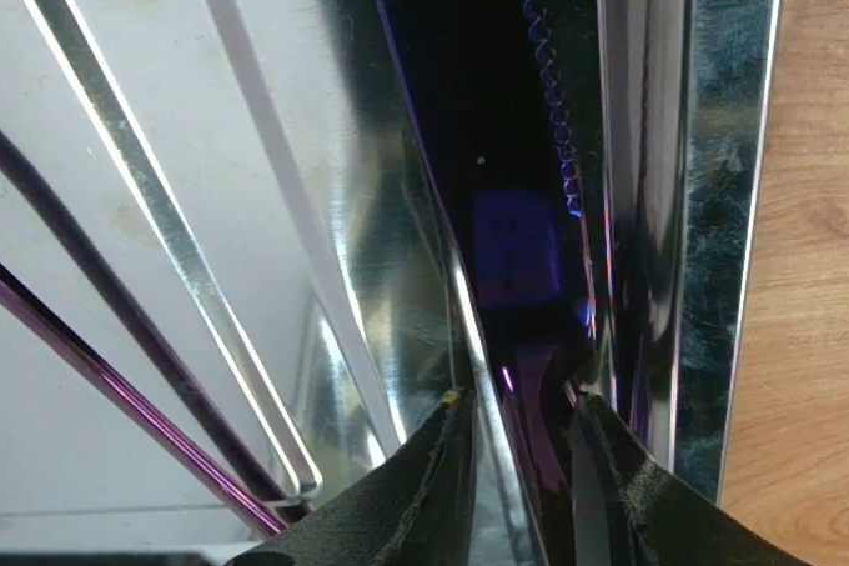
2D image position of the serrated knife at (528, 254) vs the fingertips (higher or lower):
higher
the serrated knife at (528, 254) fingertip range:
0.04 m
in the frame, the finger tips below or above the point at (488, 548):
above
